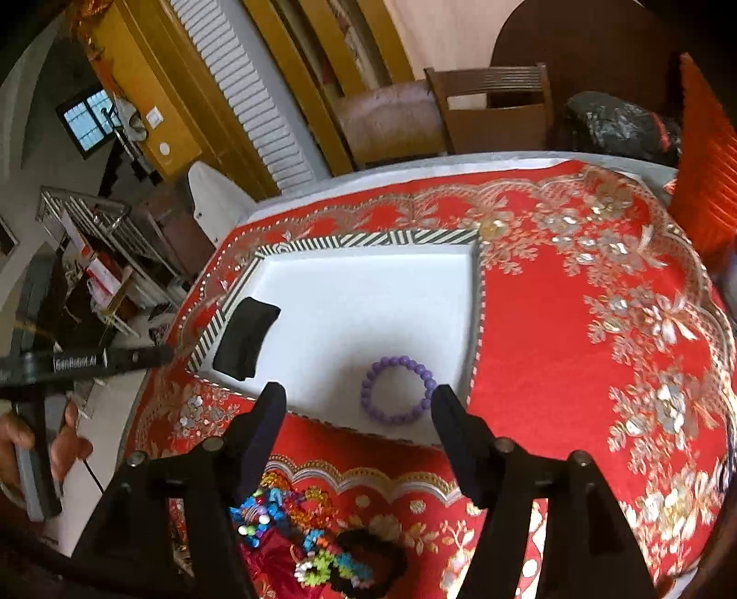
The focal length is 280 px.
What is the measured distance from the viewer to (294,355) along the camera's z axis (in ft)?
1.030

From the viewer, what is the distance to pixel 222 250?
579 millimetres

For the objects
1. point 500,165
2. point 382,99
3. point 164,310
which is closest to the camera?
point 500,165

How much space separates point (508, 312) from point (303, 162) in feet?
3.560

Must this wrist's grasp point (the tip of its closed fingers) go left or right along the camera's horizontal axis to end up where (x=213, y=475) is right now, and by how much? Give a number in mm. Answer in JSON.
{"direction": "left", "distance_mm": 40}

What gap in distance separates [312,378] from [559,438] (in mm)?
244

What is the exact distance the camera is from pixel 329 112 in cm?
85.4

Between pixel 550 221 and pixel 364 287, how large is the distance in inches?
10.75

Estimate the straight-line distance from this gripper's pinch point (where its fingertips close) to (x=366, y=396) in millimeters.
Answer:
129

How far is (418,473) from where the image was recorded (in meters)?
0.196

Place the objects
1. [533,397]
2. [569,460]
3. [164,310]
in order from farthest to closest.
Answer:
[164,310] > [533,397] > [569,460]

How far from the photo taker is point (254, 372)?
316 mm

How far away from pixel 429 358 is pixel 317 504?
0.169 m

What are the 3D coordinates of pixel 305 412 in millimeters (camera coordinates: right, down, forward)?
(-50, 97, 265)

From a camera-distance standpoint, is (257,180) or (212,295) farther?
(257,180)

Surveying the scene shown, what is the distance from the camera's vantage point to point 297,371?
29.9cm

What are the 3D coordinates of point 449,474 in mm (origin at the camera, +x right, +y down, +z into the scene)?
(73, 125, 187)

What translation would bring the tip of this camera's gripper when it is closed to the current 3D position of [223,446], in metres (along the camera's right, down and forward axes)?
(-0.042, 0.004, -0.056)

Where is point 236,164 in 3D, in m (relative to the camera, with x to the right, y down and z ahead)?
(-0.517, -0.647, 1.011)

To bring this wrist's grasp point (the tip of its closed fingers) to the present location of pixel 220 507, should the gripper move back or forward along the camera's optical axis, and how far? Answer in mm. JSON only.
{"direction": "back", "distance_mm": 78}

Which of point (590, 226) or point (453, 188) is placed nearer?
point (590, 226)

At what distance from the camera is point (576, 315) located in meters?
0.219

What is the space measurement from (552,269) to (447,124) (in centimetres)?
67.2

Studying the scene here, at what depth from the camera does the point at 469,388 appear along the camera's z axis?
19.1cm

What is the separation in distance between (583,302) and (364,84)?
0.954 meters

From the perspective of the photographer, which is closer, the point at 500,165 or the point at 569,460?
the point at 569,460

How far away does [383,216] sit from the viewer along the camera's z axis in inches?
16.73
